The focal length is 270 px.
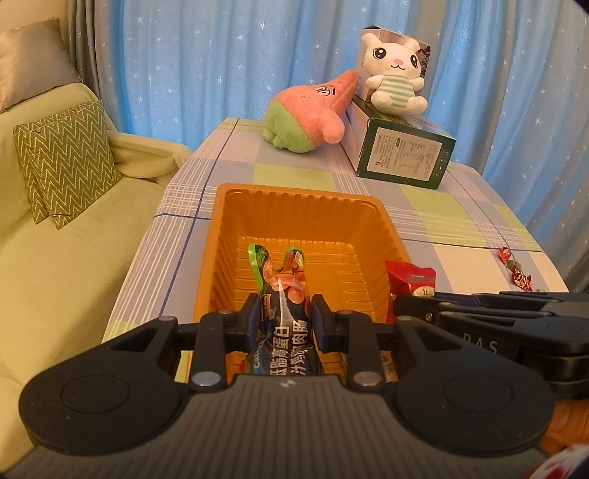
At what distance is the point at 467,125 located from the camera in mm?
718

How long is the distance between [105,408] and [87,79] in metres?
1.485

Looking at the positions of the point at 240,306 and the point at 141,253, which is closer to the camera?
the point at 240,306

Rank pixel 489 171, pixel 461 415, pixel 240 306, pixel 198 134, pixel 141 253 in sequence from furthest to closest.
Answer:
pixel 198 134, pixel 489 171, pixel 141 253, pixel 240 306, pixel 461 415

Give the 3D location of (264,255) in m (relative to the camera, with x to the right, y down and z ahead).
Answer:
(-0.016, 0.014, 0.183)

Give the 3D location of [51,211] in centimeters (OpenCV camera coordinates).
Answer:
(-85.3, -7.8, 71.7)

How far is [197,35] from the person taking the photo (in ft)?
2.519

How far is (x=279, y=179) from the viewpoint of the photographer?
0.486 metres

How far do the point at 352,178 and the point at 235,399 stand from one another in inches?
20.38

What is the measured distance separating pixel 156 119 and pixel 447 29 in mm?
1181

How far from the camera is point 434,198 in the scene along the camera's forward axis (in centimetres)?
52.7

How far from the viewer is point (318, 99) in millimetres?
531

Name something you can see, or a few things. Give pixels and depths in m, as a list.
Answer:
- orange tray (295, 199): 0.344 m
- dark sausage packet (284, 306): 0.143 m

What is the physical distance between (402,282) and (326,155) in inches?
17.98

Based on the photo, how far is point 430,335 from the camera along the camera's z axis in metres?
0.080

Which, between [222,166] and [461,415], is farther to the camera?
[222,166]

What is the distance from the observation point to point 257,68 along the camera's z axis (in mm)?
778

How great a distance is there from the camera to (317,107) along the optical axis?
0.519 meters
